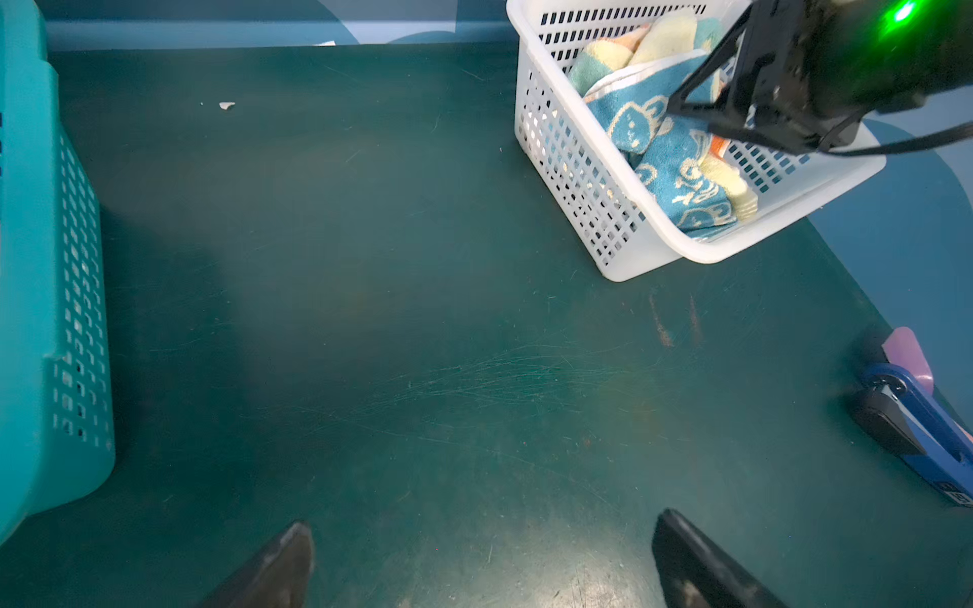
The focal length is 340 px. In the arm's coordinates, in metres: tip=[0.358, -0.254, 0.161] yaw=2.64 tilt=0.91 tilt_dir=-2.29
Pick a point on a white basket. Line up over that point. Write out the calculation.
White basket: at (631, 252)
Spot straight below the gripper: (418, 504)
Gap right in the picture ≈ 0.152 m
Gap up in the picture ≈ 0.169 m
Picture right, in the arm's axes = (cos(yaw), sin(yaw)) = (cos(2.64), sin(2.64)) = (-0.877, 0.481)
Picture up, in the arm's axes = (-sin(yaw), cos(yaw)) = (-0.481, -0.877)
Move = gap right · picture right + gap up · picture up = 0.152 · (-0.877, 0.481) + 0.169 · (-0.481, -0.877) = (-0.215, -0.075) m
Target = tip + move = (0.358, -0.254) + (-0.215, -0.075) = (0.143, -0.329) m
Length of the move = √((-0.215)² + (-0.075)²) = 0.228 m
Lined up already (within 0.02 m)? 0.228 ≥ 0.02, so no
